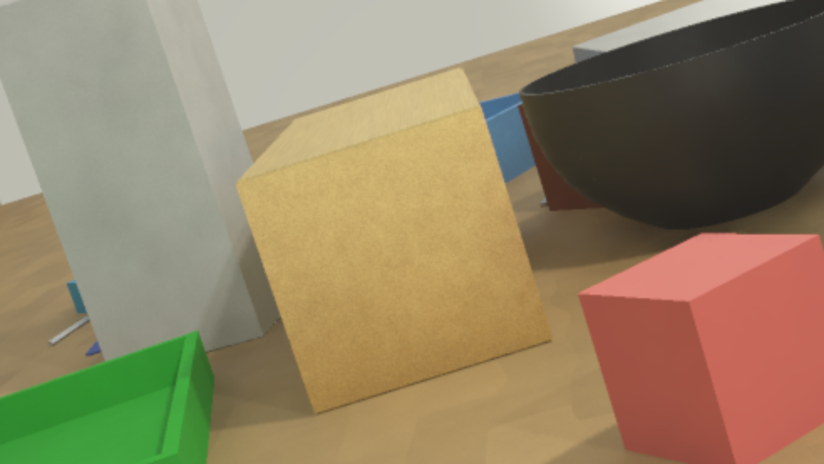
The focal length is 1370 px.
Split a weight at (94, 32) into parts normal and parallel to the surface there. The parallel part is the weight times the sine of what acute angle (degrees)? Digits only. 90
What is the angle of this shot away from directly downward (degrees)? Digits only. 80
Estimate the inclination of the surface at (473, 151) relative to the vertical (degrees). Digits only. 0
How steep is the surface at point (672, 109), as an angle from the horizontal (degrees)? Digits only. 85
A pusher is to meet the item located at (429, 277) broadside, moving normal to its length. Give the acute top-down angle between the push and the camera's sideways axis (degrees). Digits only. 4
